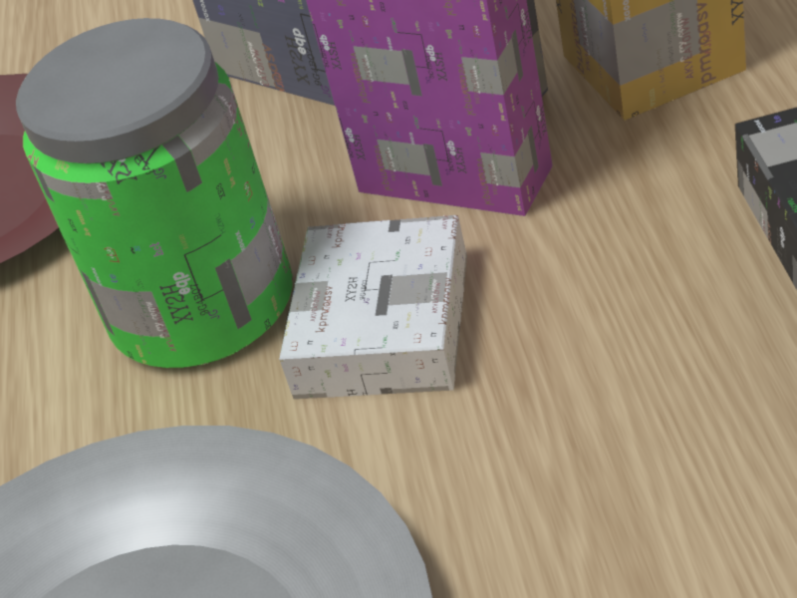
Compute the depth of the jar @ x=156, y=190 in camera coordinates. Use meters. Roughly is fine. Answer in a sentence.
I'd estimate 0.61 metres.

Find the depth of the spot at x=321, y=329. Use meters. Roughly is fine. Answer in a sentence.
It's 0.64 metres away.

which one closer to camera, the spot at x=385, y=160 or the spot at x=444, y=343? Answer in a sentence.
The spot at x=444, y=343 is closer to the camera.

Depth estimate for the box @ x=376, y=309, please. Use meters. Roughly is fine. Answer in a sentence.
I'd say 0.65 metres.

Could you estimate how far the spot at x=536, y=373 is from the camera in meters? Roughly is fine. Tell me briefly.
About 0.64 metres.

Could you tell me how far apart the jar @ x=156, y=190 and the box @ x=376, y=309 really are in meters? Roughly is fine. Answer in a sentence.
I get 0.11 metres.

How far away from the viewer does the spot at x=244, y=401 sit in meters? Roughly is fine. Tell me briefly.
Around 0.66 metres.

